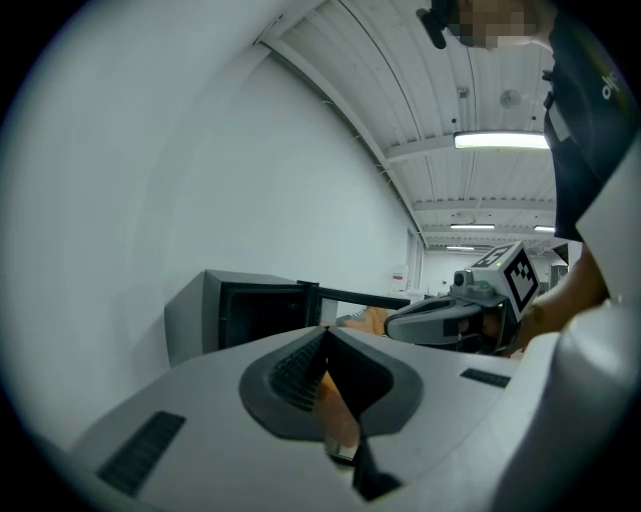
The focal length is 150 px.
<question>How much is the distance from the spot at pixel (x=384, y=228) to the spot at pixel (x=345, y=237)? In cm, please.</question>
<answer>Straight line: 100.2 centimeters.</answer>
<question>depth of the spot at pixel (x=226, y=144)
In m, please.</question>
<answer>About 0.604 meters.</answer>
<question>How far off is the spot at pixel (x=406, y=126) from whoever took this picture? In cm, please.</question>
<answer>Somewhere near 131.1 centimeters.</answer>
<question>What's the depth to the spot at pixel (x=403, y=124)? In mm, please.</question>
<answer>It's about 1294 millimeters away.</answer>
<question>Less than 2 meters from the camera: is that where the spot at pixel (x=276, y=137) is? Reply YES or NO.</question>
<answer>YES</answer>
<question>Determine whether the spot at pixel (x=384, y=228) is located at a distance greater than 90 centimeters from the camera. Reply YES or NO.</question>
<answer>YES</answer>
